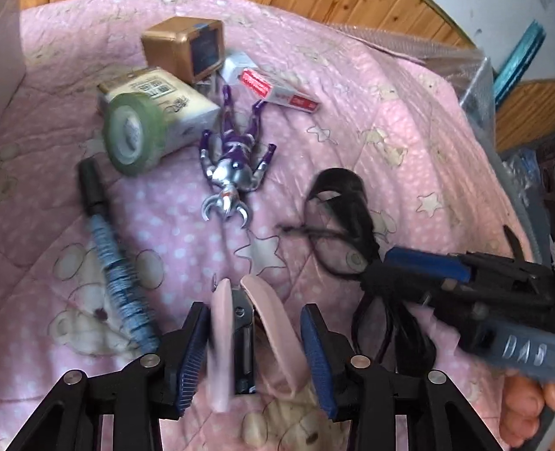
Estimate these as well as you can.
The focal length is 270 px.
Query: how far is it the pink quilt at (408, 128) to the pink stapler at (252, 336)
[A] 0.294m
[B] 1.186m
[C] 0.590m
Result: A
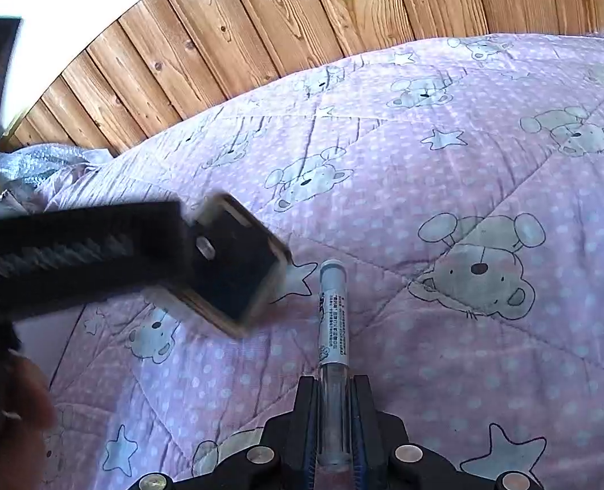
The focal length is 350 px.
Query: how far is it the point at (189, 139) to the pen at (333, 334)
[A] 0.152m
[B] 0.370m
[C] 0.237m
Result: B
